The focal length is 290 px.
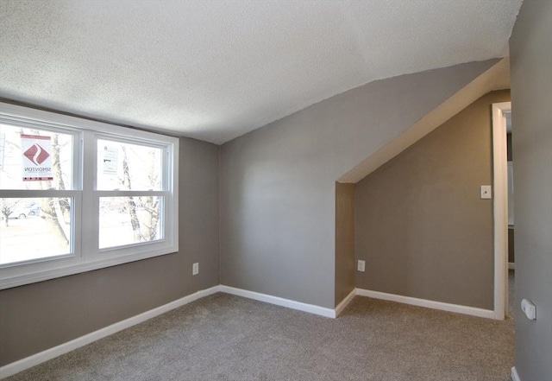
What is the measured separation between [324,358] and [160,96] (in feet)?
7.59

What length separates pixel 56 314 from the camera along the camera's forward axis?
7.07ft

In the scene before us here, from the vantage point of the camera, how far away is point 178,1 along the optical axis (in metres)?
1.37

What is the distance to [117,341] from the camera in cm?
235

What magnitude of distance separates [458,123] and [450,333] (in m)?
1.99

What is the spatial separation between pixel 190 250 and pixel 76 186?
4.29 feet

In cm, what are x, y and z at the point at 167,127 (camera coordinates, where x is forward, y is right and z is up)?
(283, -106, 62)

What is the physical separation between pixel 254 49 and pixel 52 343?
2535mm

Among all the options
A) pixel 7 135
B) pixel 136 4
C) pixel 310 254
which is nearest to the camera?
pixel 136 4

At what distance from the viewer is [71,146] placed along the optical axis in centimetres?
232

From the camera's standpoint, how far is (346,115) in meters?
2.73

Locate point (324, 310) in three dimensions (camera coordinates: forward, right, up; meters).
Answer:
(2.82, 0.48, -1.17)

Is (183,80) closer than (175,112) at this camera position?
Yes

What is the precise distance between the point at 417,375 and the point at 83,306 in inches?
99.9

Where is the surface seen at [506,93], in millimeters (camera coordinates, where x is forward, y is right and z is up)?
(2734, 2185, 915)

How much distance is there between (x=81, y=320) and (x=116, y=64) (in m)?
1.97

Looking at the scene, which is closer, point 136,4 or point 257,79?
point 136,4

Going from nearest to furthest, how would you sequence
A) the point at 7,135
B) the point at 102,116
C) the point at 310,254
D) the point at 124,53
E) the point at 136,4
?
the point at 136,4, the point at 124,53, the point at 7,135, the point at 102,116, the point at 310,254

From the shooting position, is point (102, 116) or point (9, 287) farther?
point (102, 116)

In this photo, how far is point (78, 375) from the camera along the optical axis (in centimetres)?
192

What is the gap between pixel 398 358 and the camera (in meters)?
2.12

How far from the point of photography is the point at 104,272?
247cm

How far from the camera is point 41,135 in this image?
217cm
